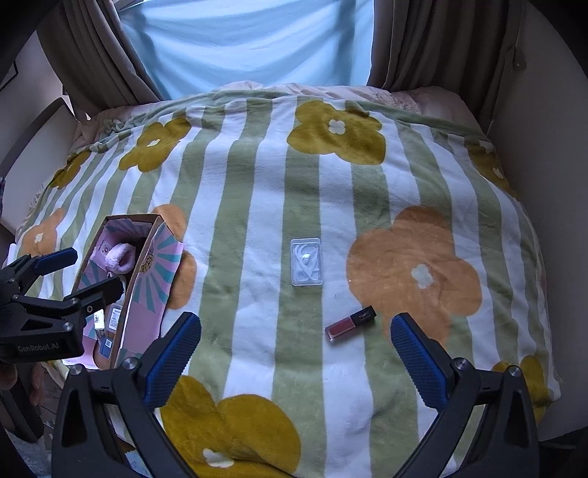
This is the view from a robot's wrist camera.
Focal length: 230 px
Q1. Which is the far one, the surface at (215, 272) or the surface at (276, 137)?
A1. The surface at (276, 137).

Q2. Say the depth of the surface at (290, 244).
A2. Approx. 40.6 cm.

Q3. From this vantage point, how far off is the surface at (275, 348)?
A3. Approx. 32.5 cm.

Q4. Is the camera more than 62 cm away from the surface at (319, 393)?
A4. No.

